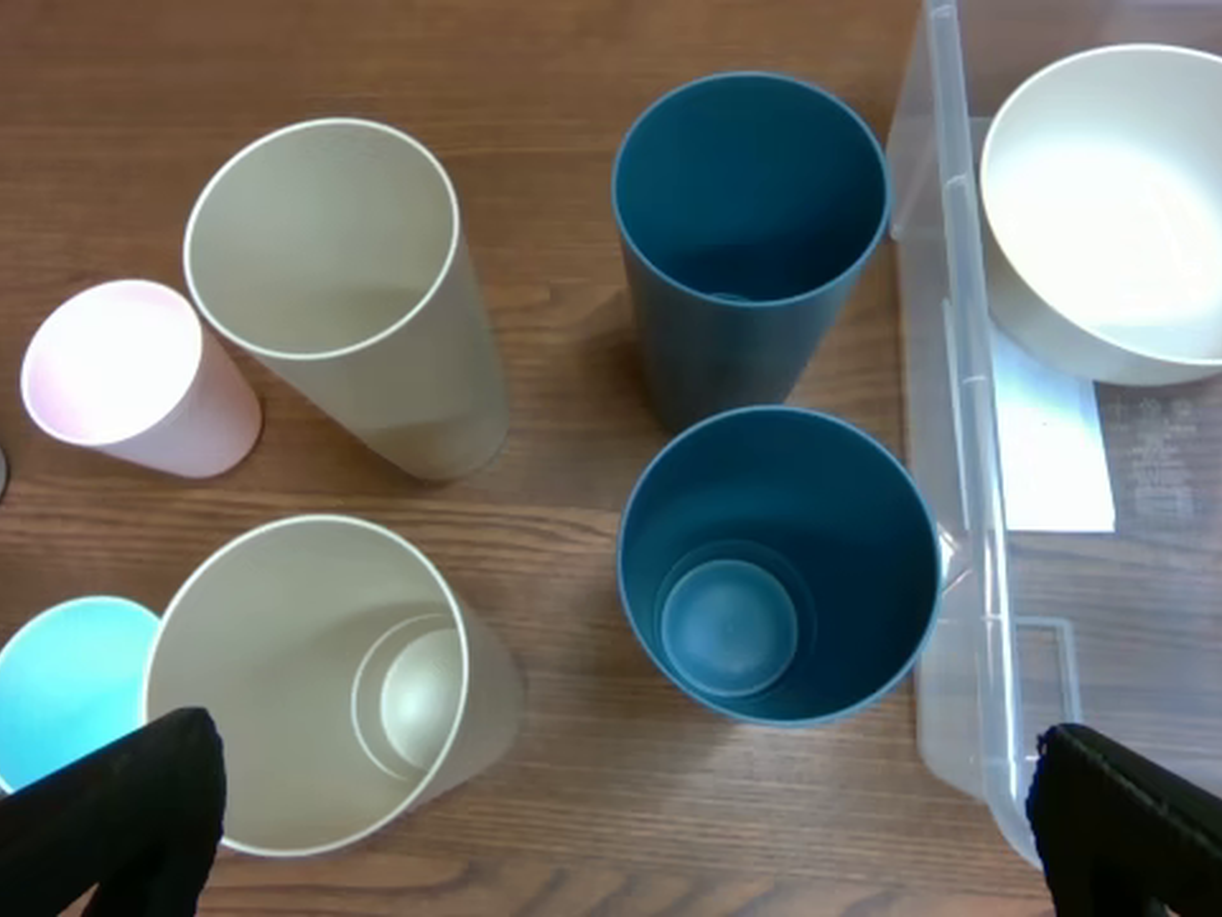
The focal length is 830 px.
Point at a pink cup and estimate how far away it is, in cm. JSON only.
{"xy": [136, 393], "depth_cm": 36.4}
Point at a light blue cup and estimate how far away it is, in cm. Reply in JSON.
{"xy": [67, 671], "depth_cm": 33.4}
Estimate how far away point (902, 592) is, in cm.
25.4
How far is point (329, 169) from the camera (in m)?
0.297
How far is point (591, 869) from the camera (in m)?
0.358
